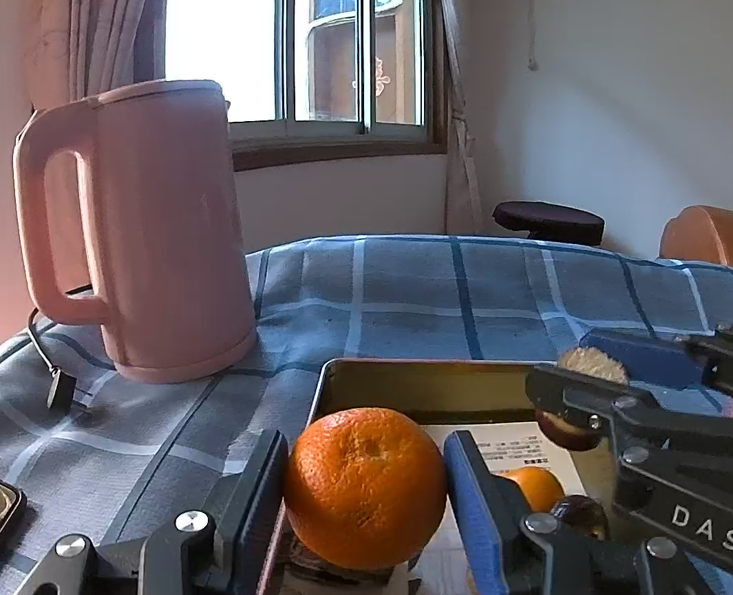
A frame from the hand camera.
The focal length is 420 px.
The z-distance from the camera to the pink plastic electric kettle at column 138, row 229 is 0.268 m.
The z-distance from the camera to point column 315, row 99 is 1.598 m.
The z-distance from the camera to the shallow rectangular metal tray at column 427, row 370 is 0.246 m.
